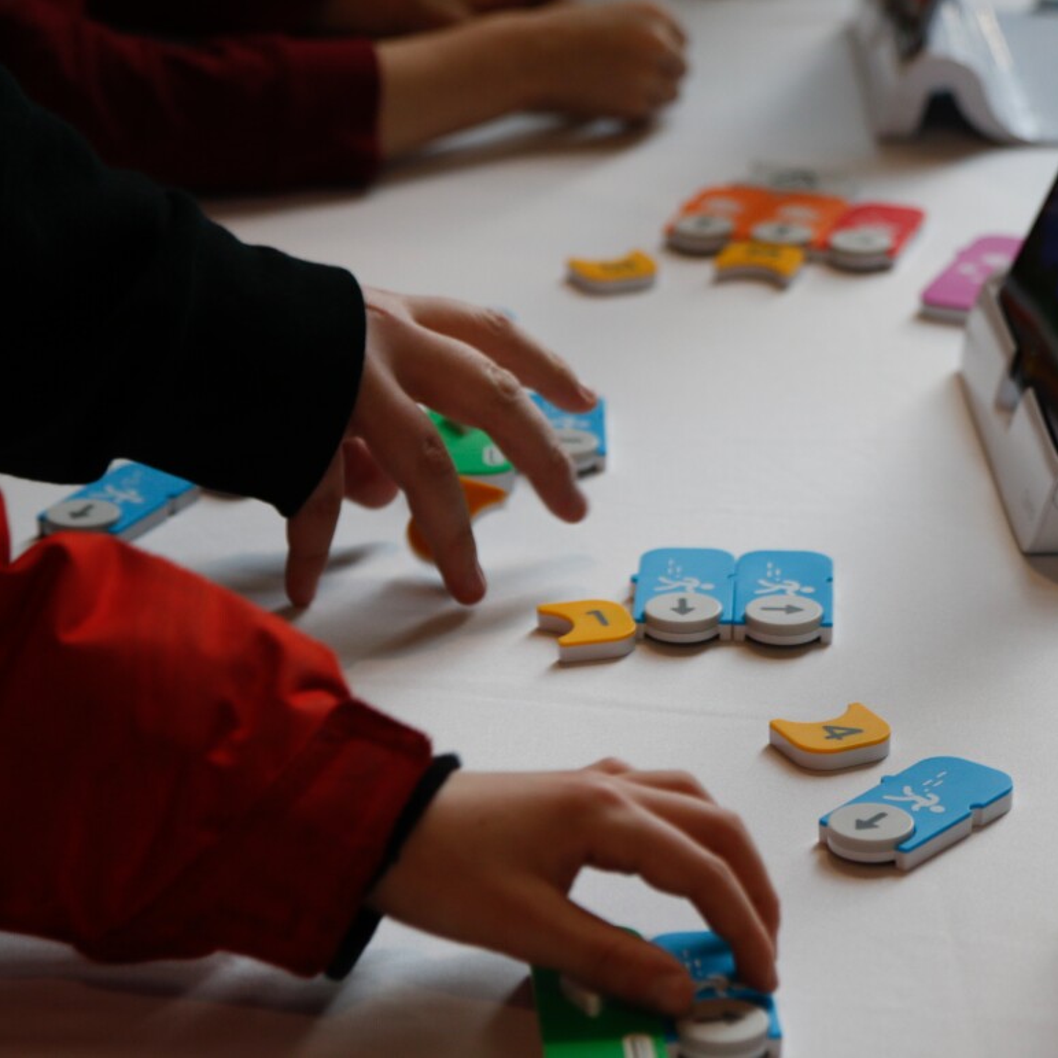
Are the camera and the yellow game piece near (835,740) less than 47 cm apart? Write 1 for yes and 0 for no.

0

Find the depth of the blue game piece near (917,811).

~71.1 cm.

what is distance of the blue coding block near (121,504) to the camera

~86.1 cm.

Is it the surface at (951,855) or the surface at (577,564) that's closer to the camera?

The surface at (951,855).

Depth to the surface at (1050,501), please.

~83.7 cm.

